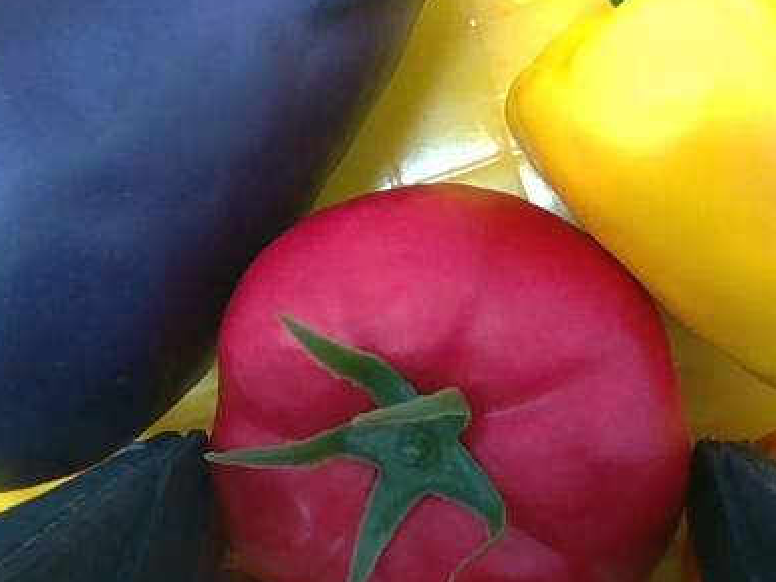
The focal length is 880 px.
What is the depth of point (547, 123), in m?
0.124
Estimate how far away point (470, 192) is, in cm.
13.6
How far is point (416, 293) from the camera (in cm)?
12.4
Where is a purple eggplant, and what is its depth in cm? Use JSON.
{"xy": [17, 186], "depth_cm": 12.2}
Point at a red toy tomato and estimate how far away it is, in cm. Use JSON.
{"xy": [498, 321], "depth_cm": 12.4}
